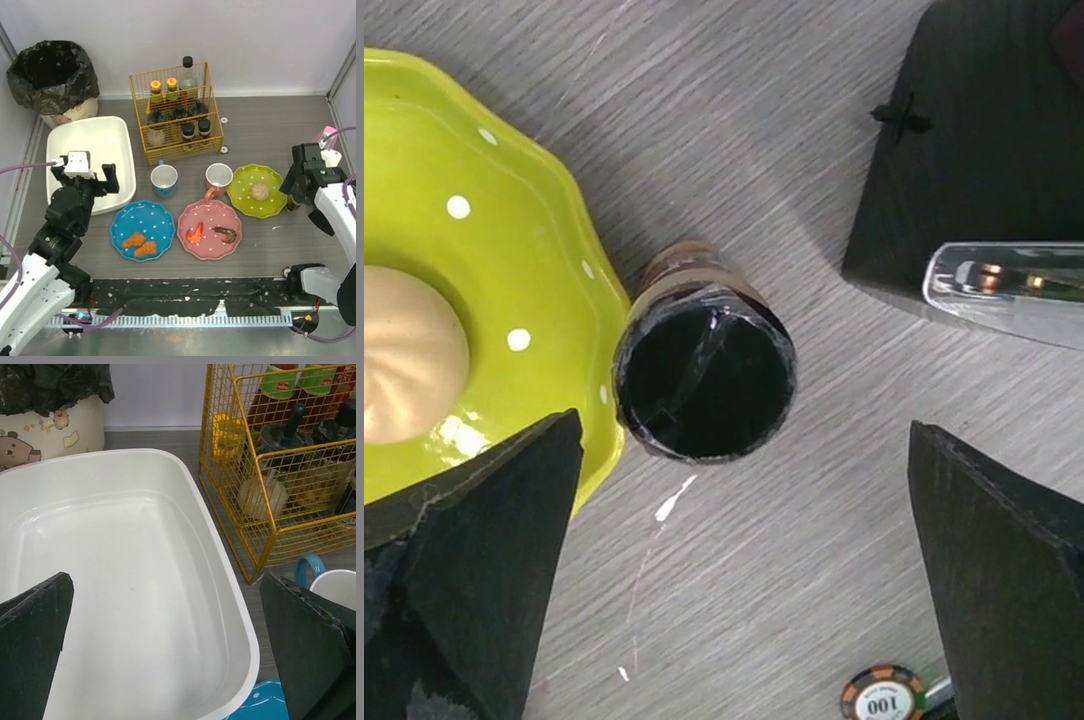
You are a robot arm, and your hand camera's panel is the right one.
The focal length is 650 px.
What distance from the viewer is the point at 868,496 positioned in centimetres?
26.9

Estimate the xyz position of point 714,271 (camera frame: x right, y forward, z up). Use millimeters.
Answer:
(-2, 167, 23)

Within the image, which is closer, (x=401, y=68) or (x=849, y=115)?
(x=401, y=68)

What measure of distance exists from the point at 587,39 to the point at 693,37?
3.6 cm

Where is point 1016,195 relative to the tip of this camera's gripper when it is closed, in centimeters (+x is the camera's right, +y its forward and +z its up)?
(6.7, 0.4, 5.7)

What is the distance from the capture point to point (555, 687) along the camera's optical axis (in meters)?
0.290

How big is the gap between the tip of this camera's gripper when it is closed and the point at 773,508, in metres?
0.129

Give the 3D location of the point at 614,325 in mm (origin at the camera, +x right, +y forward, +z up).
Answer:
(-37, 225, 12)

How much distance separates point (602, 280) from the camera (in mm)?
217

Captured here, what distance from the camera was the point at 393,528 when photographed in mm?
85

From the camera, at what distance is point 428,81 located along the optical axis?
7.86 inches

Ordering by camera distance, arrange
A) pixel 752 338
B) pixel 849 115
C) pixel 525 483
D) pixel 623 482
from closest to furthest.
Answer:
pixel 525 483, pixel 752 338, pixel 849 115, pixel 623 482

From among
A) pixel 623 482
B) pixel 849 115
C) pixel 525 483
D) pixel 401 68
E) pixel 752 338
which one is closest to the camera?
pixel 525 483

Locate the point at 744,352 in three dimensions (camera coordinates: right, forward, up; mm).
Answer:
(4, 138, 1)

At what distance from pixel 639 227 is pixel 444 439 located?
4.24 inches

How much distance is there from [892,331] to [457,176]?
165 mm

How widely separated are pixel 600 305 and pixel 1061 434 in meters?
0.195

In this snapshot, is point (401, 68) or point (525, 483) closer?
point (525, 483)

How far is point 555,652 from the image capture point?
0.285 meters

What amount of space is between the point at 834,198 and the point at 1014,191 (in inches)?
3.48

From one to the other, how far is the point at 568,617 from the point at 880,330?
179 mm

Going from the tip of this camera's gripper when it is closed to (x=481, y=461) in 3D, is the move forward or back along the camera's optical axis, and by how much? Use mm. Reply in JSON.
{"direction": "back", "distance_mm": 34}

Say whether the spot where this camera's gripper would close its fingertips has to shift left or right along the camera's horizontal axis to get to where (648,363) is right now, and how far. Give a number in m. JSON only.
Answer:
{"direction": "left", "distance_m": 0.020}

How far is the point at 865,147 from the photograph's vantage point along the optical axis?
23.1 cm

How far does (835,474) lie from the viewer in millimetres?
266

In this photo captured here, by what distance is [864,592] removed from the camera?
282mm
